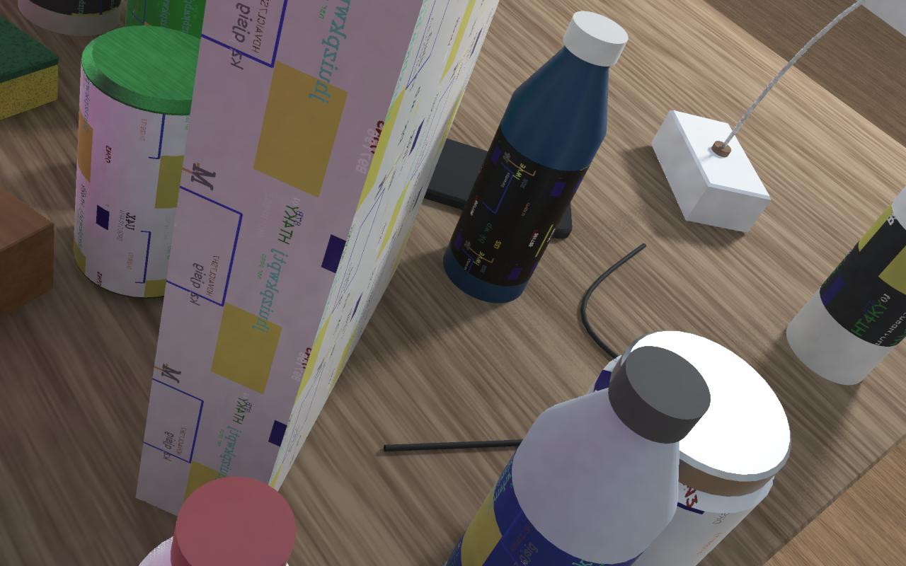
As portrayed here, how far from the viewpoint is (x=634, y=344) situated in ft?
1.235

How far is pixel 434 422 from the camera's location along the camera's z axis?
446mm

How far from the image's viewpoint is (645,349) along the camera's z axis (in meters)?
0.287

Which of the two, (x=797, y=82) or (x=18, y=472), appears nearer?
(x=18, y=472)

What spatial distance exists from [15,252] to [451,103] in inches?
8.14

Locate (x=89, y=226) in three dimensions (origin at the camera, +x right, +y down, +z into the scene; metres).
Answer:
(-0.173, -0.027, 0.414)

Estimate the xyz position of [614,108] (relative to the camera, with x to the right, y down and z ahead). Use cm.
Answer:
(14.2, -15.4, 76.3)

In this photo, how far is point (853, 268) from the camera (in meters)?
0.548

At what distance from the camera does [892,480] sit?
1551mm

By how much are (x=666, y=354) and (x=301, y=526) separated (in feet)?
0.609

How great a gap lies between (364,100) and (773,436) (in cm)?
23.7

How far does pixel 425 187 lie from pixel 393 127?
0.216 metres

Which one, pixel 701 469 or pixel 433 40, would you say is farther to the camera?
pixel 701 469

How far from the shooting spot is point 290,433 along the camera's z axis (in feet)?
1.089

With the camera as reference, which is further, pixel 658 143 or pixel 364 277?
pixel 658 143

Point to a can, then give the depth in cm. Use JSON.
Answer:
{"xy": [132, 155], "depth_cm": 37.8}

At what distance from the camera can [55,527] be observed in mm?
346

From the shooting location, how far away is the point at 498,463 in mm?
441
